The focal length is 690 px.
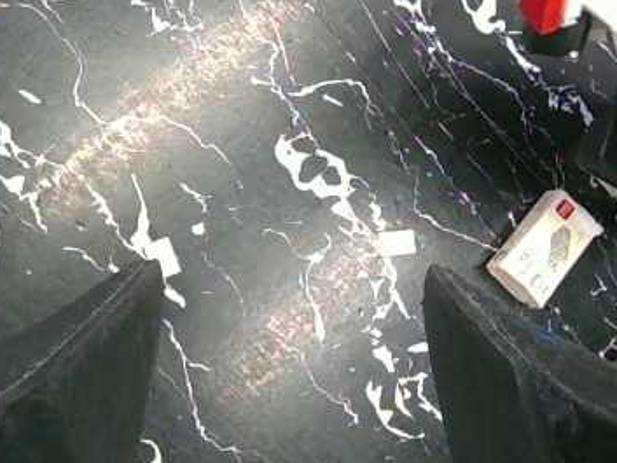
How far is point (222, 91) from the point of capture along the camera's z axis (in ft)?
1.057

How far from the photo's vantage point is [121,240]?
30.9 cm

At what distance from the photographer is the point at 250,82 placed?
0.326m

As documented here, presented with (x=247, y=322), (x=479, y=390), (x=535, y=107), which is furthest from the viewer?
(x=535, y=107)

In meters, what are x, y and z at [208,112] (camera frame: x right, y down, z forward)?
(-0.047, -0.056, 0.321)

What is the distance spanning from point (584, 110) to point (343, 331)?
0.182 m

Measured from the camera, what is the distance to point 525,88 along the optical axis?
36.5 centimetres

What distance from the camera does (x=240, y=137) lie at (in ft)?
1.064

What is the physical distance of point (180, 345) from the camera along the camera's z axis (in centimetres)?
31.5

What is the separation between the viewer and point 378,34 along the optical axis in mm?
344

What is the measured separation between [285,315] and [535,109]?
0.174 metres

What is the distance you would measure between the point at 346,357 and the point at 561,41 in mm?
174

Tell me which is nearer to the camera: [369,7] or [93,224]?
[93,224]

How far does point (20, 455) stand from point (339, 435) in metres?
0.274

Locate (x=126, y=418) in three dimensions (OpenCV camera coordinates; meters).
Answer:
(-0.032, 0.033, 0.121)

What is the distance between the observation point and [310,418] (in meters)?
0.331

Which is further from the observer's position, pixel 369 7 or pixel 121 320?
pixel 369 7

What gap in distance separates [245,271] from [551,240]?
154 mm

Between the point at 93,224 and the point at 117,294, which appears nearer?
the point at 117,294

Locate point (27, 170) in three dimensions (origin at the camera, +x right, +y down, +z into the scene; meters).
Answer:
(-0.124, -0.027, 0.299)

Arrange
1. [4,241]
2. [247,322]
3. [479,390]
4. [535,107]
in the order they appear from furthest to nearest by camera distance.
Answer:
[535,107], [247,322], [4,241], [479,390]

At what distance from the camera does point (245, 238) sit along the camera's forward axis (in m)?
0.324

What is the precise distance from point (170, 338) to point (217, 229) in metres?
0.054
